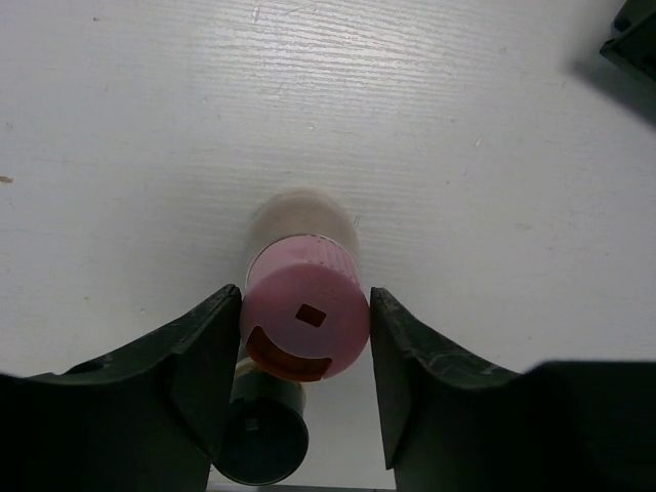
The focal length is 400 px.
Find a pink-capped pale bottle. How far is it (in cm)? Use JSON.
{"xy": [305, 306], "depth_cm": 13.8}
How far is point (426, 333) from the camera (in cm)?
9.6
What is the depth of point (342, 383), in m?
0.272
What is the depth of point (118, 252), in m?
0.238
